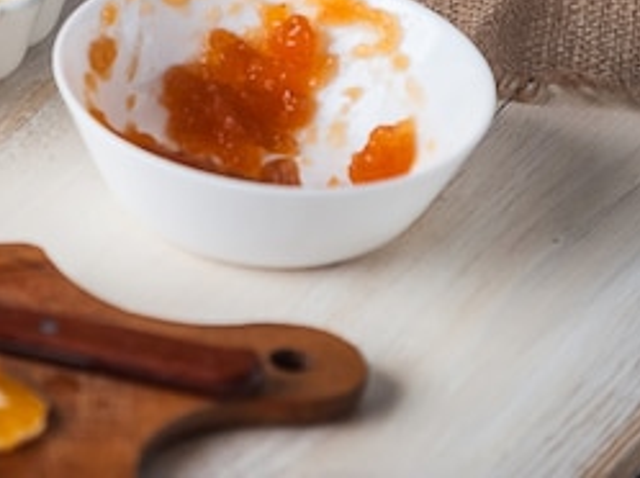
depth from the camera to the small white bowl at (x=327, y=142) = 99 centimetres
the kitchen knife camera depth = 89 centimetres
